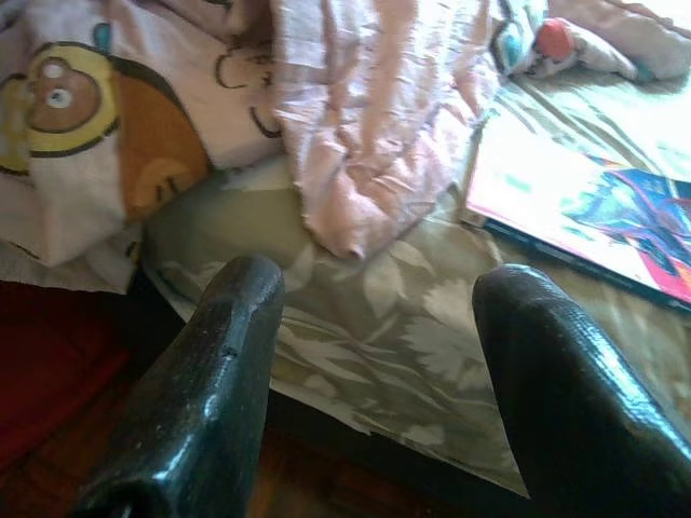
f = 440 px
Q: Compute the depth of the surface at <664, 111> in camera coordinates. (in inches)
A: approximately 22.5 in
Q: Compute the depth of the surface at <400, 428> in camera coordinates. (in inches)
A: approximately 17.6 in
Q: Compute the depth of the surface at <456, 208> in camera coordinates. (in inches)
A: approximately 13.9 in
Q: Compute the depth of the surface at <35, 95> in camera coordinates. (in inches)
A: approximately 11.1 in
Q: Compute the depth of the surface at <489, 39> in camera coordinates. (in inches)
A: approximately 17.7 in
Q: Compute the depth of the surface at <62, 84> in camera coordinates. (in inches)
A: approximately 11.2 in
